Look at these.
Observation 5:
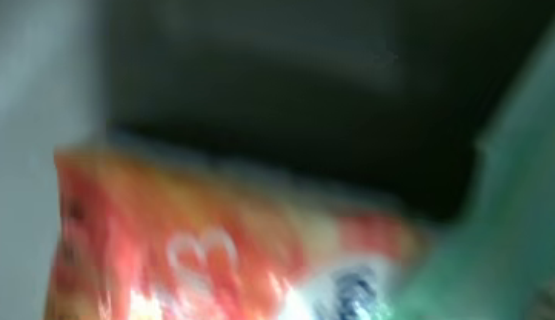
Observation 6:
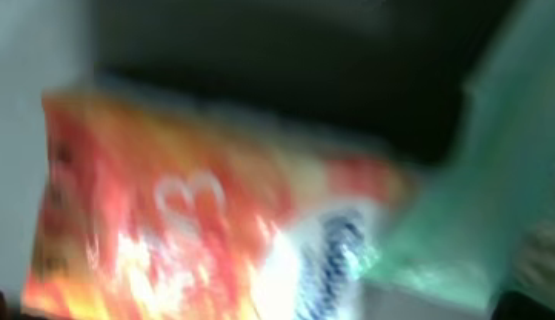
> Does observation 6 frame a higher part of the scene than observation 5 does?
No.
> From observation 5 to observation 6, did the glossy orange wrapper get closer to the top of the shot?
Yes.
